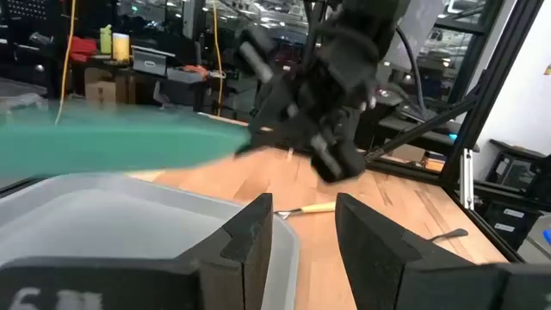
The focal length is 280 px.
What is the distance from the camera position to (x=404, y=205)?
23.42 inches

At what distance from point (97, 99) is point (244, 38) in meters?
3.795

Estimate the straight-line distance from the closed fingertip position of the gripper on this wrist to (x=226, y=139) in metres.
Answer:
0.154

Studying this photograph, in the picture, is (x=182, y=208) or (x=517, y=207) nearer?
(x=182, y=208)

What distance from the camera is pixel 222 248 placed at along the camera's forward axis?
0.207 feet

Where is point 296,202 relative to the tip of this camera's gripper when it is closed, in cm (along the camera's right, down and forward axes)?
(2.5, 6.5, 41.2)

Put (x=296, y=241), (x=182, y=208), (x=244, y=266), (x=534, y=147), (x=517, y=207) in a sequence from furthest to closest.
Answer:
(x=534, y=147)
(x=517, y=207)
(x=182, y=208)
(x=296, y=241)
(x=244, y=266)

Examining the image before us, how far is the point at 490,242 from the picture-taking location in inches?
20.19

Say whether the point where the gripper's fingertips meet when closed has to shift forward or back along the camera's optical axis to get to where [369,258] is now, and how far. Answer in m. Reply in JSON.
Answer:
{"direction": "back", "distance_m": 0.036}

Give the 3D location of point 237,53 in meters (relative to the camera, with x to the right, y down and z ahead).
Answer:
(-0.044, -0.112, 0.299)

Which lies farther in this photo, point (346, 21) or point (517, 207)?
point (517, 207)

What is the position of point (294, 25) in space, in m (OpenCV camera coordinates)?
(0.221, -1.828, 3.827)

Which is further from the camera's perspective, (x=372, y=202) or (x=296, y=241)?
(x=372, y=202)

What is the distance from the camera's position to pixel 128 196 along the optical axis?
16.80 inches

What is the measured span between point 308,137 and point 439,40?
13.130 feet

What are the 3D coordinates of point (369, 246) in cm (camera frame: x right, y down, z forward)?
(2.4, 2.4, 7.4)

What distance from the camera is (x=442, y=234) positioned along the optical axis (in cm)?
50.1

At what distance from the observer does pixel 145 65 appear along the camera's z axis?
1.979 metres

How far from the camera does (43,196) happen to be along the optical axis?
372 millimetres

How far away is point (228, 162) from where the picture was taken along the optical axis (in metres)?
0.638

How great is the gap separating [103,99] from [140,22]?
1.178 metres

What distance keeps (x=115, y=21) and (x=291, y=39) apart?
2.327 m

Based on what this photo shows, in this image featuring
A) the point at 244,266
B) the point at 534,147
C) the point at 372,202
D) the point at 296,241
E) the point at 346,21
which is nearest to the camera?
the point at 244,266

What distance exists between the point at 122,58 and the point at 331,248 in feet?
7.645

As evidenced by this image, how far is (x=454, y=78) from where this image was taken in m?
3.530

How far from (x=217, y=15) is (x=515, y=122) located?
149.61 inches

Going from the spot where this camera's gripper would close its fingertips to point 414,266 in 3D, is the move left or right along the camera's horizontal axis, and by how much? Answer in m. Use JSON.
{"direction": "right", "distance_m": 0.017}
